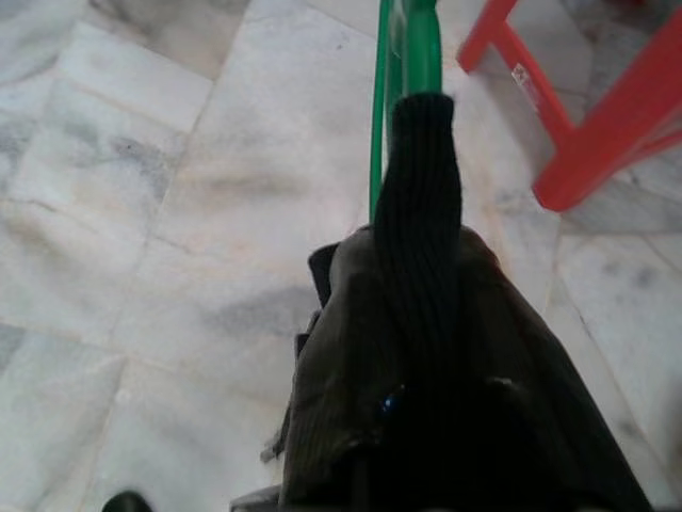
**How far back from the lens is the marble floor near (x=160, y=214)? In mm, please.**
About 721 millimetres from the camera.

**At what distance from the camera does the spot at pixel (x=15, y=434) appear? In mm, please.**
Somewhere near 649 millimetres.

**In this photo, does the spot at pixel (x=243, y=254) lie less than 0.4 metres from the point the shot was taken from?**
No

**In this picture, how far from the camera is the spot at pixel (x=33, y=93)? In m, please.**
The spot at pixel (x=33, y=93) sits about 0.787 metres away.

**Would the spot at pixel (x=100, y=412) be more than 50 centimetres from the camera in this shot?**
Yes

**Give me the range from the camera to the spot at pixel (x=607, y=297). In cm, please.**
It's 67.9 centimetres away.

